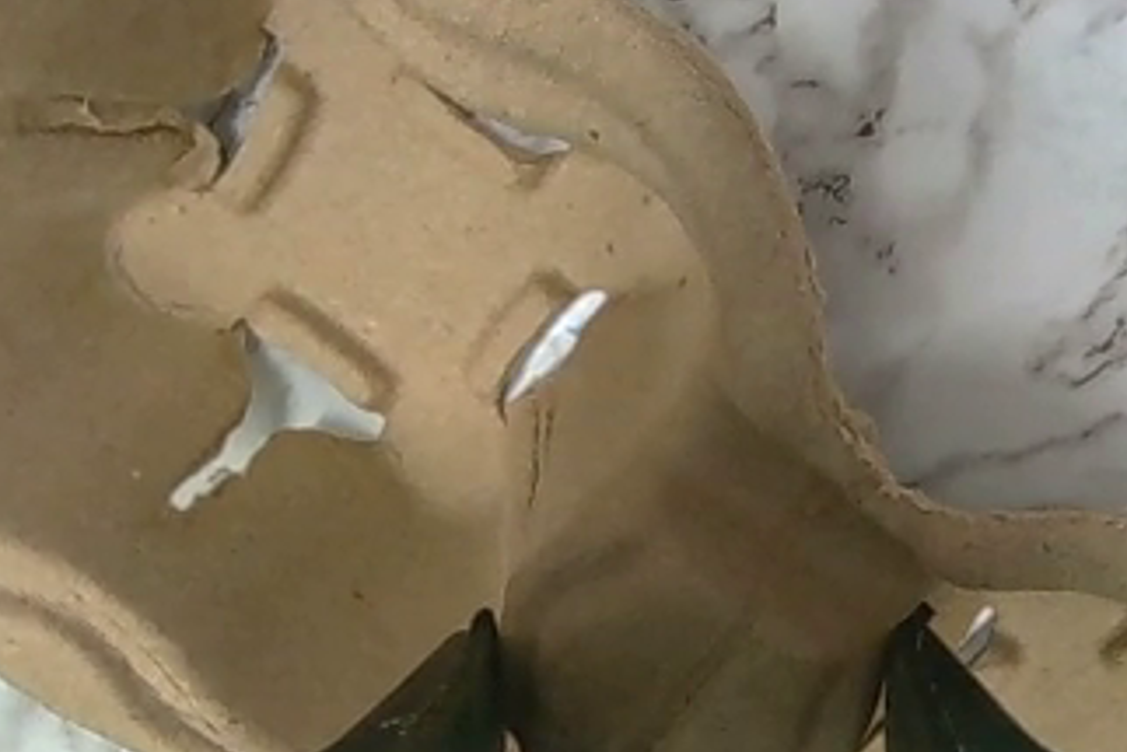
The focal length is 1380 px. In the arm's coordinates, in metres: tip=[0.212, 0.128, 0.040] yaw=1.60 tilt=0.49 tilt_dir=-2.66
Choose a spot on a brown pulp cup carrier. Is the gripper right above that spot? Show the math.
Brown pulp cup carrier: pixel (183, 71)
Going straight down, the gripper lands at: (702, 671)
Offset right in the picture ≈ -0.064 m
Offset up in the picture ≈ 0.059 m
Picture right, in the arm's axes = (cos(yaw), sin(yaw)) = (cos(1.60), sin(1.60)) = (-0.029, 1.000)
Picture up, in the arm's axes = (-sin(yaw), cos(yaw)) = (-1.000, -0.029)
Move = offset right * picture right + offset up * picture up = -0.064 * (-0.029, 1.000) + 0.059 * (-1.000, -0.029) = (-0.057, -0.066) m
Goal = tip + move = (0.212, 0.128) + (-0.057, -0.066) = (0.155, 0.062) m
Distance to move = sqrt((-0.057)^2 + (-0.066)^2) = 0.087 m
Lined up (within 0.02 m)? 0.087 >= 0.02, so no
